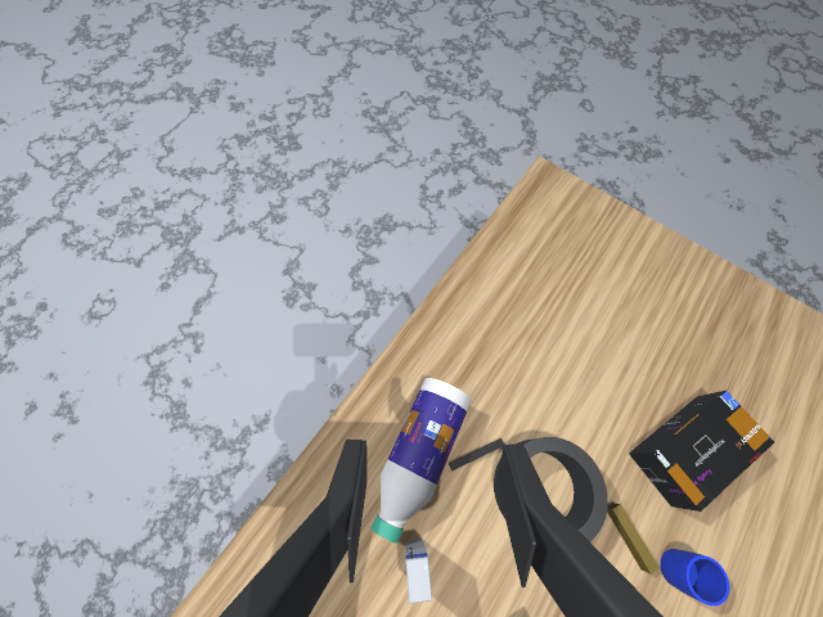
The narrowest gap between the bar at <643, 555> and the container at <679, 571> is 1.0 cm.
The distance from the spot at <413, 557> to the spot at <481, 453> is 13.6 cm.
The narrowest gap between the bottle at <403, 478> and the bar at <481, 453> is 1.2 cm.
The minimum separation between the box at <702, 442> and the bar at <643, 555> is 5.2 cm.
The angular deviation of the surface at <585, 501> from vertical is 0°.
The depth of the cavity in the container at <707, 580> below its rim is 3.6 cm.
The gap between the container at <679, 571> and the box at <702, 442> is 3.9 cm.
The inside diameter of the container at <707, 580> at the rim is 3.5 cm.
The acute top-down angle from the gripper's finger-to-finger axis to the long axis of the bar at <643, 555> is 63°.
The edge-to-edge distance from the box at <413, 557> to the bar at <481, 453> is 7.5 cm.
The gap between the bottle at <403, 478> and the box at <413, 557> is 0.8 cm.
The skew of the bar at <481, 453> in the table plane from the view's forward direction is 62°.
